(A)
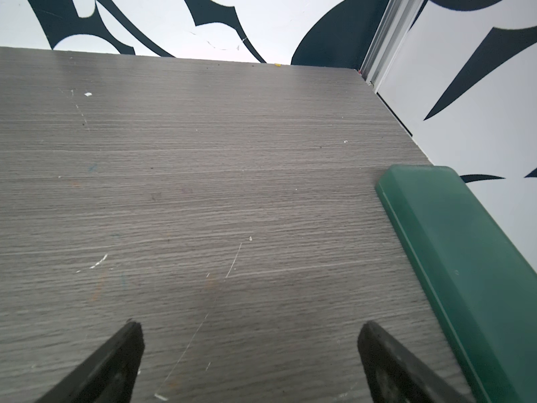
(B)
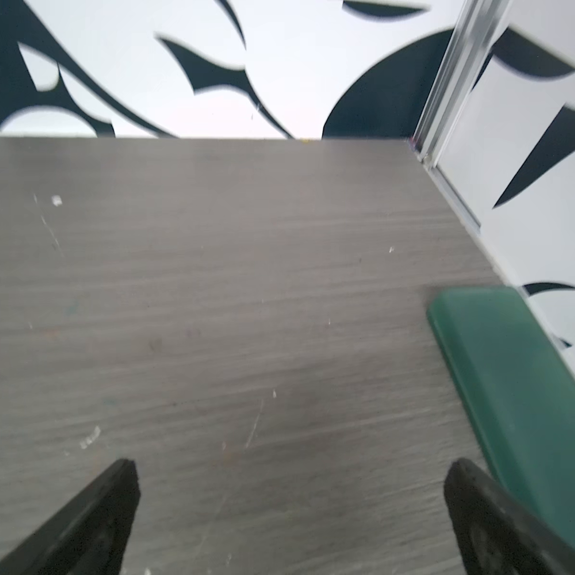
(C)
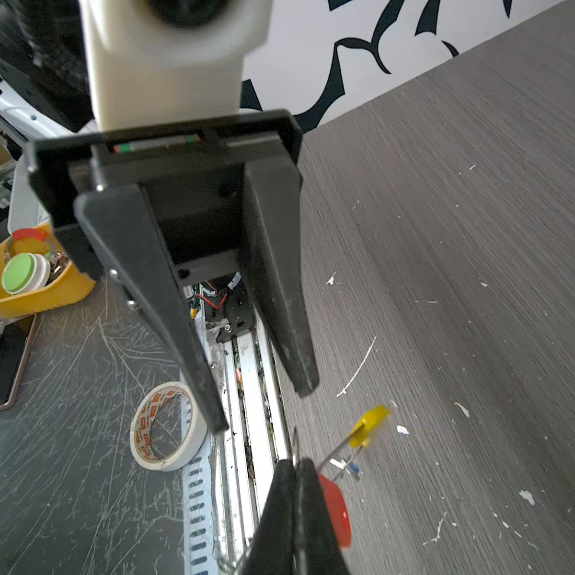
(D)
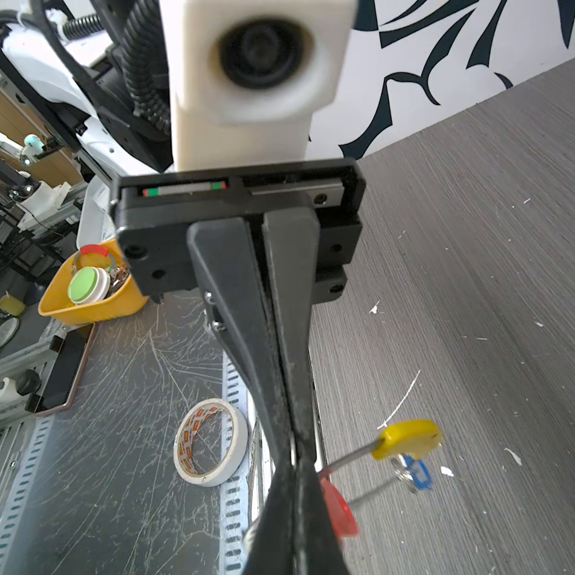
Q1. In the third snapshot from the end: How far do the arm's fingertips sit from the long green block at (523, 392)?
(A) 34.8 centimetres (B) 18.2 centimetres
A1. B

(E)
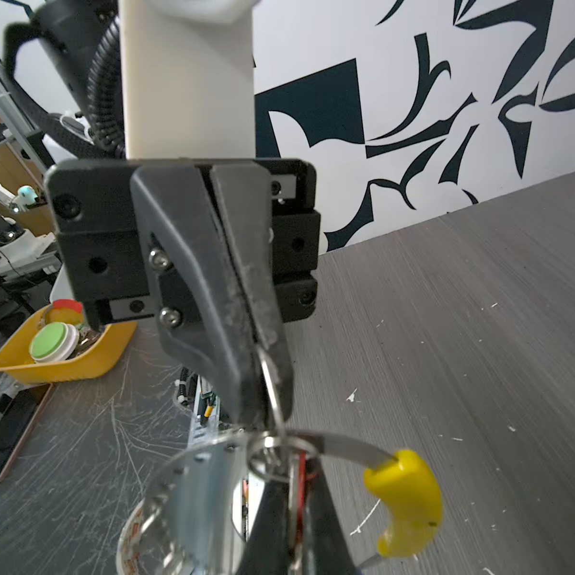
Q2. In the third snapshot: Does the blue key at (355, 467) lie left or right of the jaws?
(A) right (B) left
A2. A

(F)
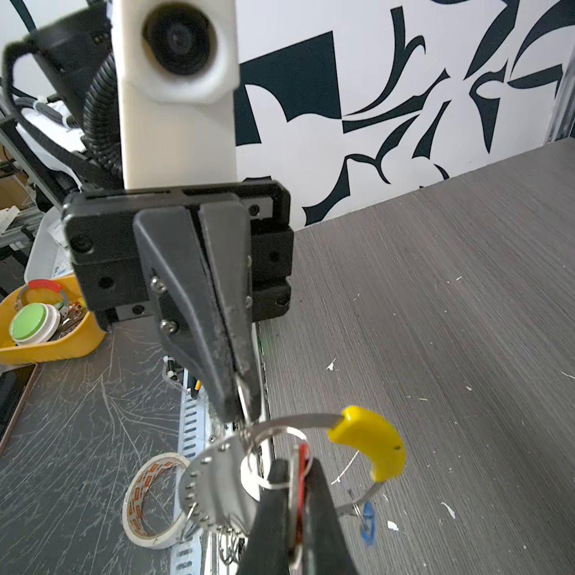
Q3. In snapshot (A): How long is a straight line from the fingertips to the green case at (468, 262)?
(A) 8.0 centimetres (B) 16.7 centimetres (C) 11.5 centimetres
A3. B

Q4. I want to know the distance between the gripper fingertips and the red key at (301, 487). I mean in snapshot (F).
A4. 1.7 centimetres

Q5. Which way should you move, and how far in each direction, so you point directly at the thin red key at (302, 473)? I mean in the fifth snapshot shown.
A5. right 0.3 centimetres, up 1.0 centimetres

